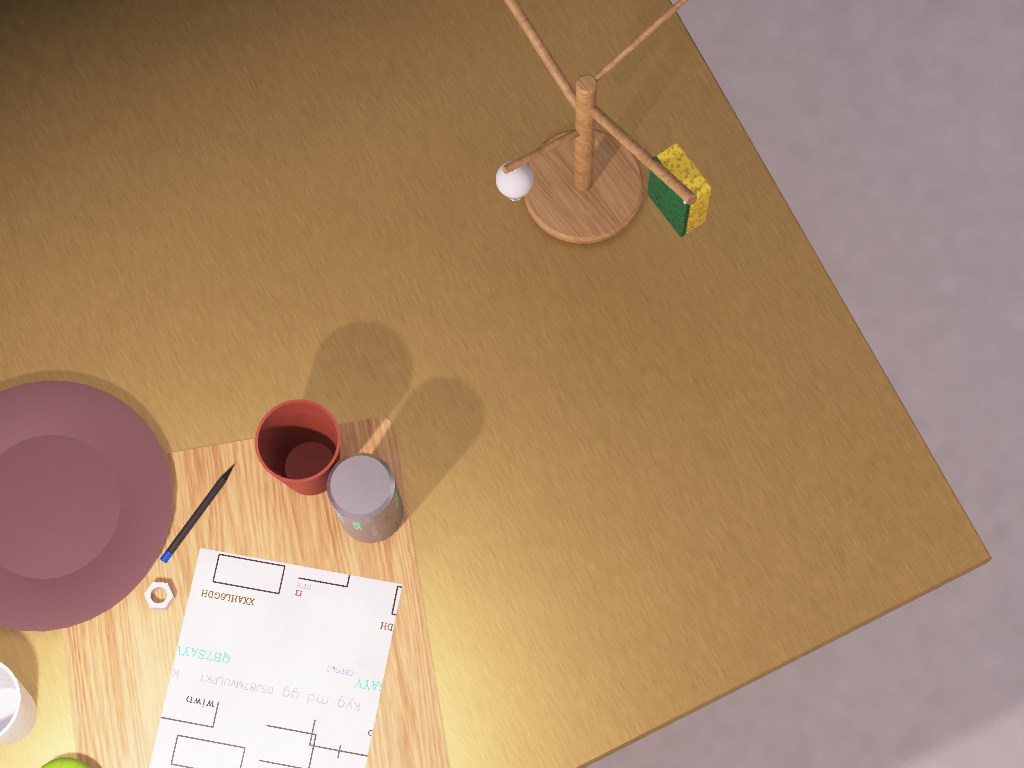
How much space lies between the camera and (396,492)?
6.350 ft

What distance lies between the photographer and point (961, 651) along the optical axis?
268.2 cm

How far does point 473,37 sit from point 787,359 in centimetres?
49.5

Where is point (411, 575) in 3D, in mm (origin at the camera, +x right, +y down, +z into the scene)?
(-102, 194, 2012)

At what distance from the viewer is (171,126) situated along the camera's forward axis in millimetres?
2157

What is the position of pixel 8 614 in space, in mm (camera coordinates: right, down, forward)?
(-505, 231, 1996)

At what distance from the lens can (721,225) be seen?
211.2 cm

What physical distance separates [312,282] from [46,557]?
0.395 metres

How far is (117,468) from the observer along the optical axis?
6.705ft

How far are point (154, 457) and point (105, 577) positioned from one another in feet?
0.431

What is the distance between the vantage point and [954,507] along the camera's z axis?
2.022 metres

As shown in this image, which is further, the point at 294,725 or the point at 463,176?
the point at 463,176

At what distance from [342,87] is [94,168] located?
11.08 inches

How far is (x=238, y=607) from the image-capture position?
200.6cm

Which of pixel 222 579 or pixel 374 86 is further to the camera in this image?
pixel 374 86

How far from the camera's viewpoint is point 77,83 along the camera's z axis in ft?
7.131
